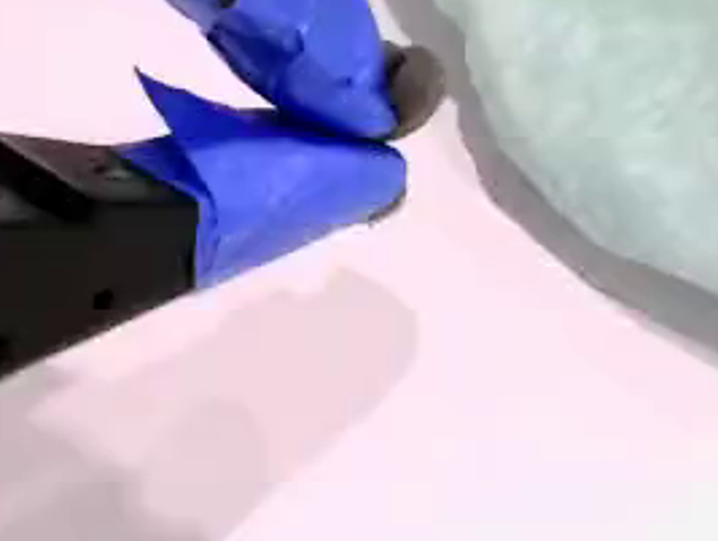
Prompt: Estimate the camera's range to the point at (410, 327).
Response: approximately 141 millimetres

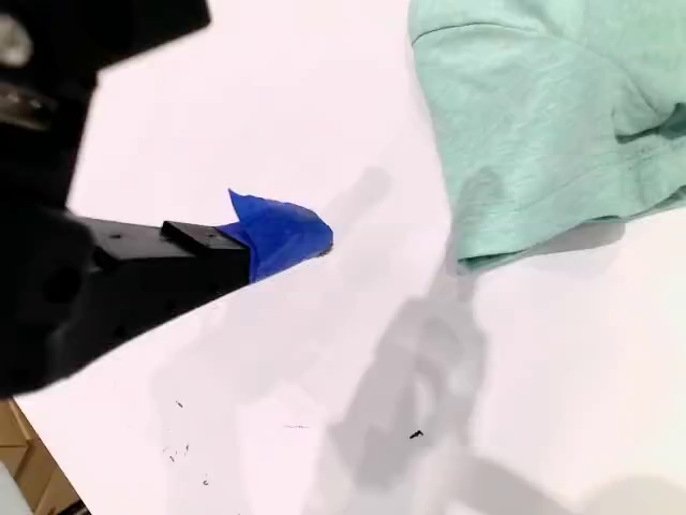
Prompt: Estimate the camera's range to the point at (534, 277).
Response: approximately 131 millimetres

